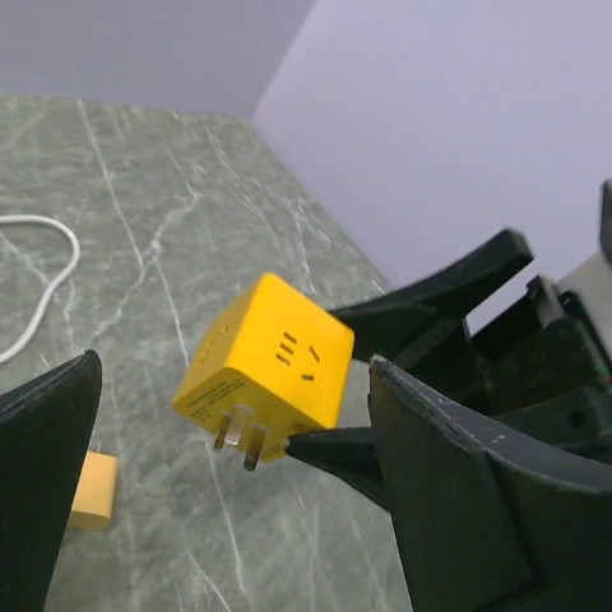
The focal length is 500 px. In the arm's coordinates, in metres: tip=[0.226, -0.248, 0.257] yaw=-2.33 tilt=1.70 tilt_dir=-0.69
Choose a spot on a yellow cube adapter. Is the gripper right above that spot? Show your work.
Yellow cube adapter: at (268, 372)
Going straight down, the gripper lands at: (40, 605)
Gap right in the picture ≈ 0.031 m
Gap up in the picture ≈ 0.037 m
Picture right, in the arm's axes = (cos(yaw), sin(yaw)) = (cos(-2.33), sin(-2.33)) = (-0.688, -0.725)
Picture up, in the arm's axes = (-sin(yaw), cos(yaw)) = (0.725, -0.688)
Move = gap right × picture right + gap up × picture up = 0.031 × (-0.688, -0.725) + 0.037 × (0.725, -0.688) = (0.005, -0.048) m
Goal = tip + move = (0.226, -0.248) + (0.005, -0.048) = (0.231, -0.296) m
Length of the move = √(0.005² + (-0.048)²) = 0.048 m
Lined up (within 0.02 m)? 0.048 ≥ 0.02, so no
